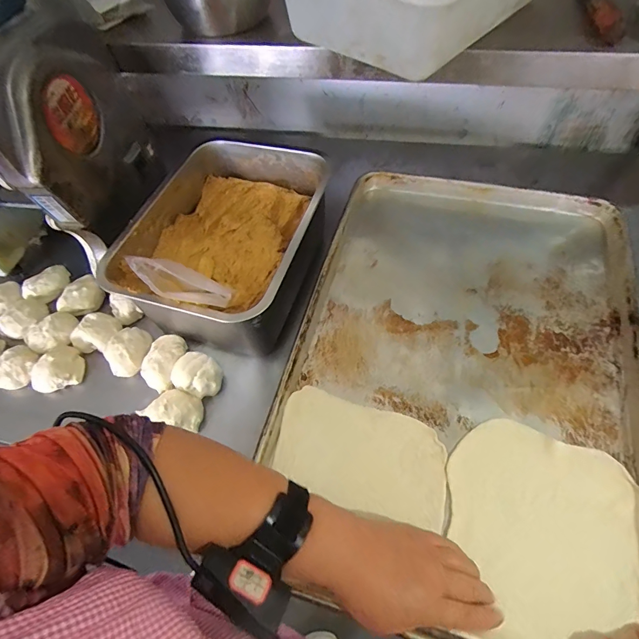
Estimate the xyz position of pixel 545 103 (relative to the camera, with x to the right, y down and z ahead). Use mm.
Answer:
(469, -449, 801)

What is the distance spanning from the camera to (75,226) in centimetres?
55.4

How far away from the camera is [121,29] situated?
24.97 inches

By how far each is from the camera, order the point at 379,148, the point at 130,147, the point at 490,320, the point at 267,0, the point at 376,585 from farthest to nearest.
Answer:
the point at 379,148 > the point at 130,147 > the point at 267,0 > the point at 490,320 > the point at 376,585

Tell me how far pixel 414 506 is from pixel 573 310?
13.33 inches

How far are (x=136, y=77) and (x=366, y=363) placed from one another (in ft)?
1.877

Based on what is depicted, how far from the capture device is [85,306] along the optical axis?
2.164ft

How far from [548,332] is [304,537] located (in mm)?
400

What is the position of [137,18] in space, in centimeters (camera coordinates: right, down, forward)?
(-30.3, -50.2, 64.3)

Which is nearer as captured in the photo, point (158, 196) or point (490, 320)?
point (490, 320)

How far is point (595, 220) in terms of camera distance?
0.587 m

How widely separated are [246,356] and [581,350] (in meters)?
0.474

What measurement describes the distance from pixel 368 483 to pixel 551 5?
2.418 feet

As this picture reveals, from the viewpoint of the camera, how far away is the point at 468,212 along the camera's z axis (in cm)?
62.9

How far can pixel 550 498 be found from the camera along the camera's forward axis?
402 millimetres

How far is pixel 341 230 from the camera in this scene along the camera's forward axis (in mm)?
603

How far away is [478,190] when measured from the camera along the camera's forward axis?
2.083 feet

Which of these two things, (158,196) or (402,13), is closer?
(402,13)

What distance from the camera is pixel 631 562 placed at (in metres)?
0.367

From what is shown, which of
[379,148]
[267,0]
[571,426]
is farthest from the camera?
[379,148]

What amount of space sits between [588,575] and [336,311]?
0.386 metres

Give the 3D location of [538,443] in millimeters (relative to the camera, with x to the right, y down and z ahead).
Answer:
(243, 138, 429)

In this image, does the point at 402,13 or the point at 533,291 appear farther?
the point at 533,291
